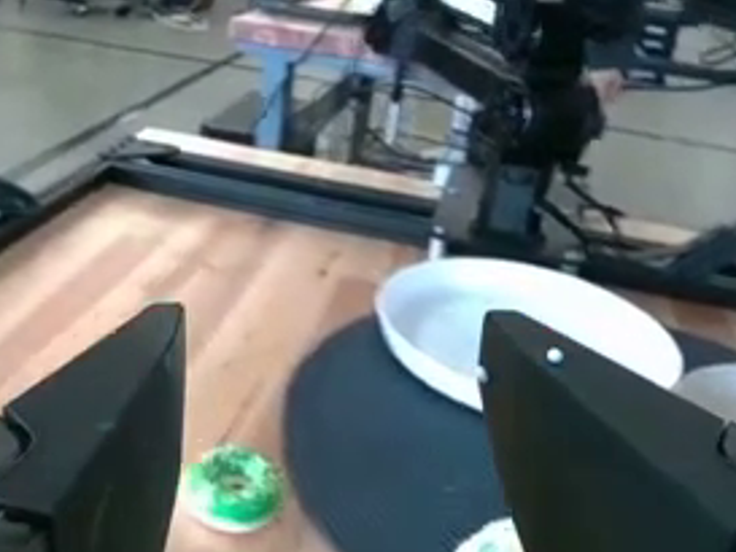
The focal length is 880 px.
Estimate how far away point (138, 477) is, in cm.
7.9
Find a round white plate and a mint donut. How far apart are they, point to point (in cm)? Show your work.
Round white plate: pixel (438, 300), depth ≈ 63.8 cm
Mint donut: pixel (233, 486), depth ≈ 41.7 cm
Gap in the image plane ≈ 15.3 cm
Depth gap = 63.8 - 41.7 = 22.1 cm
Straight-line distance = √(gap in the image plane² + depth gap²) = √(15.3² + 22.1²) = 26.9 cm
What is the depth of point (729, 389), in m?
0.530
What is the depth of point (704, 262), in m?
0.718
